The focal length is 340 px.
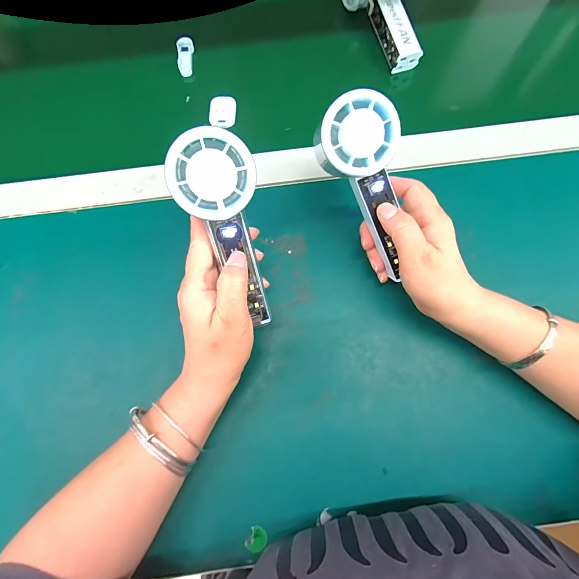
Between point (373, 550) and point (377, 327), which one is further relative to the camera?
point (377, 327)

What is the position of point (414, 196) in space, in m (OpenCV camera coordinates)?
(0.104, -0.077, 0.278)

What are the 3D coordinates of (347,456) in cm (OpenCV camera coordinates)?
(5.2, 15.1, 30.4)

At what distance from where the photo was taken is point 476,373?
0.315 metres

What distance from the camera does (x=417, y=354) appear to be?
1.055ft

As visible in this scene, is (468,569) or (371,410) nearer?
(468,569)

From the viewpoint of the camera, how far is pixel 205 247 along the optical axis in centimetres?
25.7

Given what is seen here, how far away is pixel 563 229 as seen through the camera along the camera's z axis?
35.5cm

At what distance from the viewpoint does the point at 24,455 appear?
30.7cm

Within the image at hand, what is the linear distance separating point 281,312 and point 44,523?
235 millimetres

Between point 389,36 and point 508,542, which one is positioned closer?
point 508,542

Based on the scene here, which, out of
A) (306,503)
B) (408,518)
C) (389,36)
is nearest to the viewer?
(408,518)

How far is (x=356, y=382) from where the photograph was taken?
1.048 ft

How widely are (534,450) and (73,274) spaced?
0.474 m

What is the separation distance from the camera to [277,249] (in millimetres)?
351

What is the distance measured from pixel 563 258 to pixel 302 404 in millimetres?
305

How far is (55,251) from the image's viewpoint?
1.163ft

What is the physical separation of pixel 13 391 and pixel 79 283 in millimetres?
116

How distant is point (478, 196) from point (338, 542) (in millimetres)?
361

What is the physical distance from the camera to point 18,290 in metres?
0.346

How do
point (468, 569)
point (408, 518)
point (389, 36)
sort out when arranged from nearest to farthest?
point (468, 569)
point (408, 518)
point (389, 36)

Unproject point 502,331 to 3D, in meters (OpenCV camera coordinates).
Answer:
(0.170, 0.033, 0.268)

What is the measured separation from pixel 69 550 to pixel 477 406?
13.33 inches
